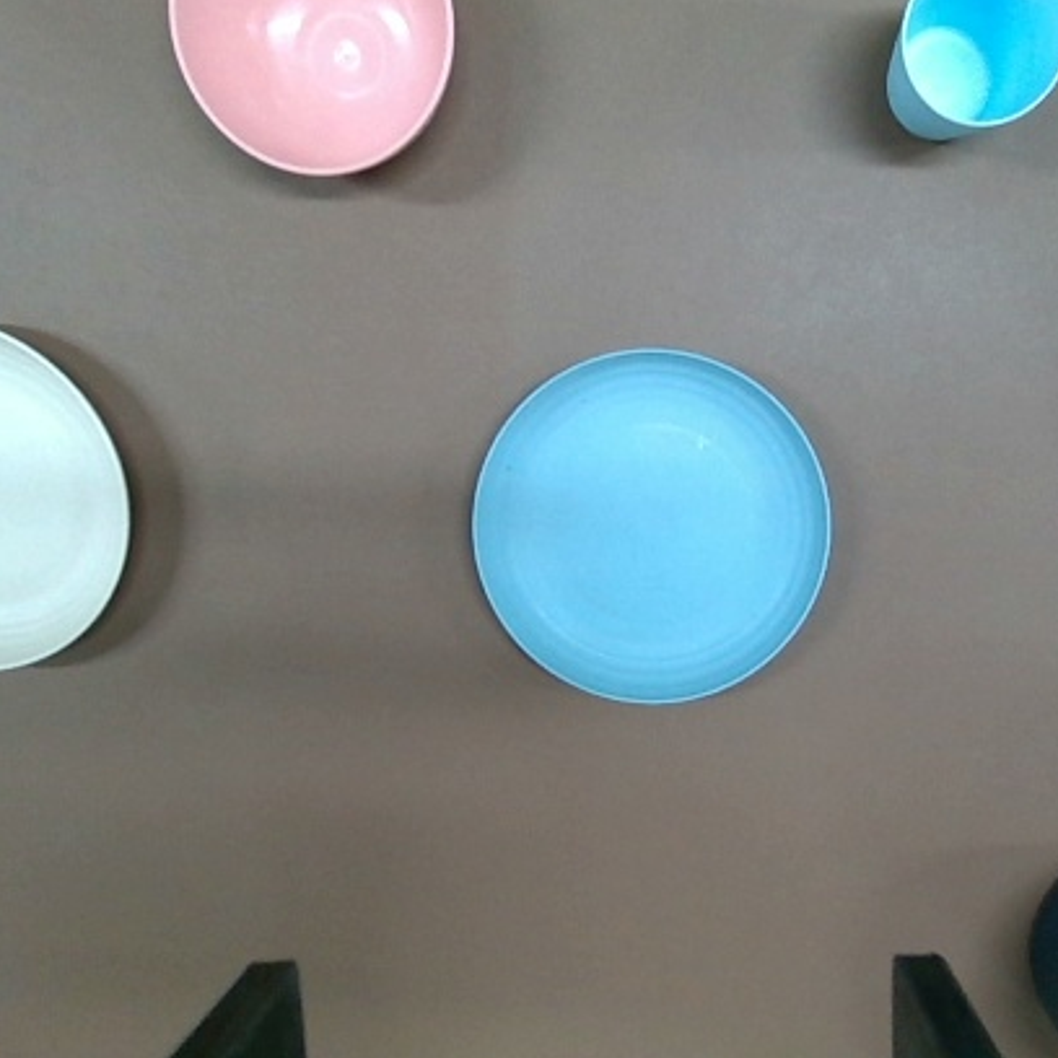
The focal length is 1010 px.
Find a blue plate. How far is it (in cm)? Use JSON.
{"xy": [652, 527], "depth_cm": 56.9}
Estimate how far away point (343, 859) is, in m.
0.612
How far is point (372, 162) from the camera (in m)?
0.511
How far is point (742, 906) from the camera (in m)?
0.621
